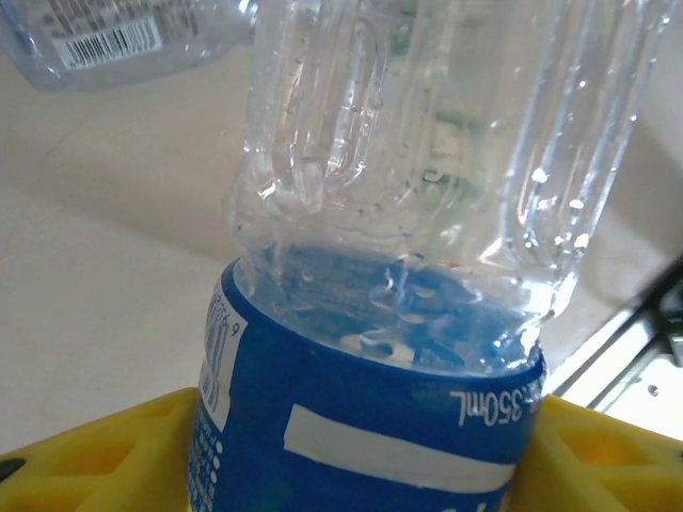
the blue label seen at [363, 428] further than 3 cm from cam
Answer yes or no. yes
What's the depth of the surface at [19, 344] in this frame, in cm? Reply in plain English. I'd say 16.1 cm.
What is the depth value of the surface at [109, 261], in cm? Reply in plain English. Roughly 17.3 cm from the viewpoint.
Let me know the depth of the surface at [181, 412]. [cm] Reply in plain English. About 7.9 cm.
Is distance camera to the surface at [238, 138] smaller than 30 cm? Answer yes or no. yes
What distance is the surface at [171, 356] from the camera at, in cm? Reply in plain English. It's roughly 18.4 cm from the lens.
